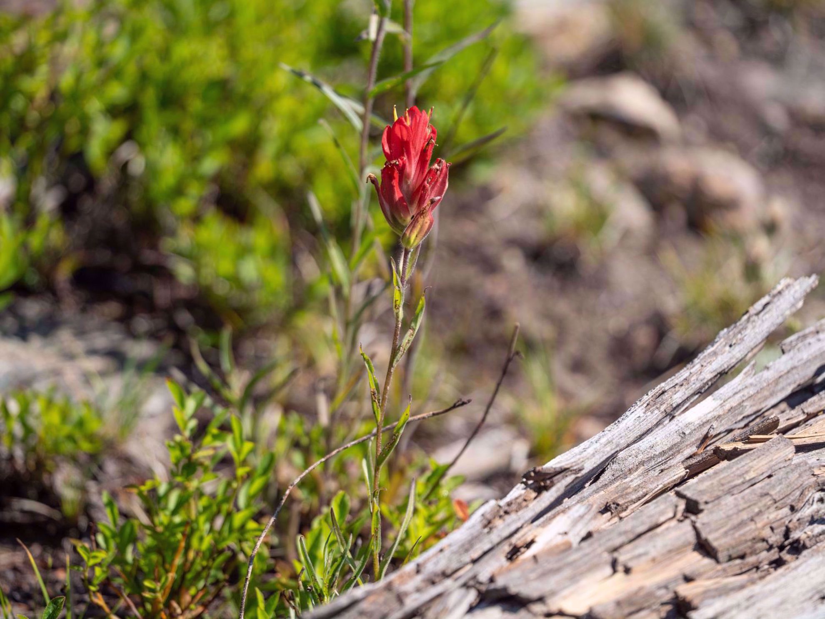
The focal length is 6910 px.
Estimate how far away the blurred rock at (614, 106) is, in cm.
518.0
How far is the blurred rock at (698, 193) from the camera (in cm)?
450.1
